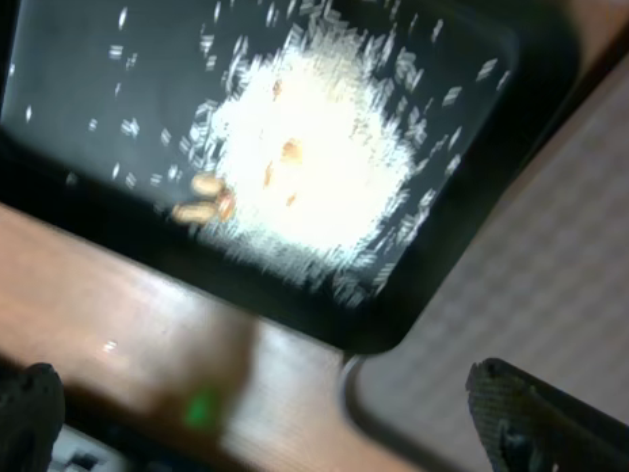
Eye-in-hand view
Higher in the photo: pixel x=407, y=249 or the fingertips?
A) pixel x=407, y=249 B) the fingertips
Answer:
A
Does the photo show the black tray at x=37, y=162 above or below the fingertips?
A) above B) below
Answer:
A
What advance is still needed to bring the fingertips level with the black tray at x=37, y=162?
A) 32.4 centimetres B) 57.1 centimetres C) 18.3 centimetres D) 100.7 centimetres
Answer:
C
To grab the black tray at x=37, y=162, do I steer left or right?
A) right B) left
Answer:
B
